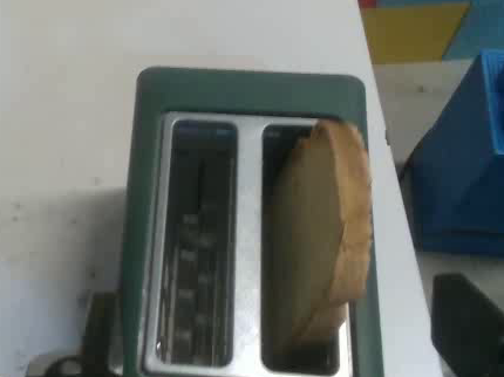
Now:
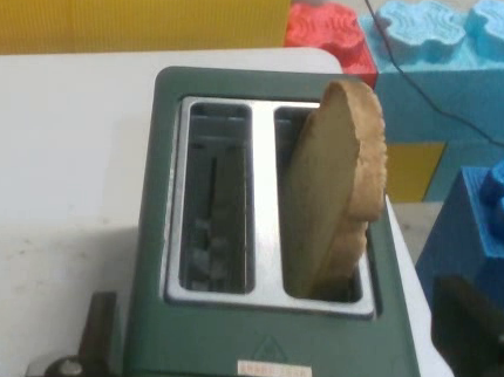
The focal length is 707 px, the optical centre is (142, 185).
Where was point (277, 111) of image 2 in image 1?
[266, 130]
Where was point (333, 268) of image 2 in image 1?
[312, 336]
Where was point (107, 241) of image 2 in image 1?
[99, 205]
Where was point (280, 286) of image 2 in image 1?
[259, 358]
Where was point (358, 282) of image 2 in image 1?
[336, 351]
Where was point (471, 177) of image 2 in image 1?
[490, 62]
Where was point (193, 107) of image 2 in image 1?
[176, 124]
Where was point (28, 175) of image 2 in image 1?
[17, 127]
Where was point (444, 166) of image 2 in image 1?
[466, 26]
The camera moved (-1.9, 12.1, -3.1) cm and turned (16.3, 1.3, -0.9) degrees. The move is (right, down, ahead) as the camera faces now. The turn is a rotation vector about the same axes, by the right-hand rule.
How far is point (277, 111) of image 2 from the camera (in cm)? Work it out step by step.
Same point in image 1: (266, 130)
Lens distortion: small
Without the rotation = (266, 130) rotated by (-16.3, -1.3, 0.9) degrees = (251, 335)
Shift in y = 335 - 111 = 224 px
Pixels from centre = 335 - 185 = 150 px
Depth = (focal length · move down - pixels from centre · move ahead) / shift = (707 · 12.1 - 150 · (-3.1)) / 224 = (8554.7 - (-465)) / 224 = 9019.7 / 224 = 40.3 cm
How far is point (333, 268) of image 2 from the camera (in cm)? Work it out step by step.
Same point in image 1: (312, 336)
Lens distortion: small
Without the rotation = (312, 336) rotated by (-16.3, -1.3, 0.9) degrees = (309, 568)
Shift in y = 568 - 268 = 300 px
Pixels from centre = 568 - 185 = 383 px
Depth = (focal length · move down - pixels from centre · move ahead) / shift = (707 · 12.1 - 383 · (-3.1)) / 300 = (8554.7 - (-1187.3)) / 300 = 9742 / 300 = 32.5 cm
